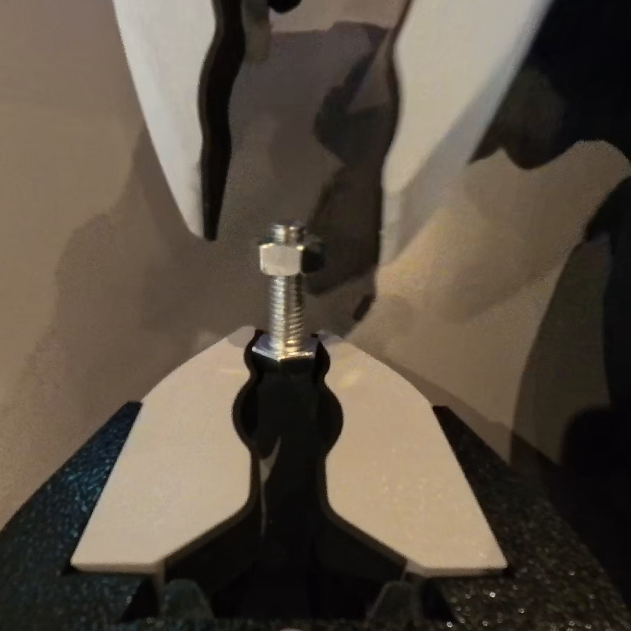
The photo places point [108, 158] at a depth of 16.9cm.
The distance between the lens and point [114, 483] is 7.0cm.
Between point [556, 438] and point [525, 33], the one lying at greater depth is point [556, 438].
Seen from the camera, point [289, 437] lies at a depth of 13.8cm.
From where the picture was taken, point [149, 199] is about 16.4cm away.
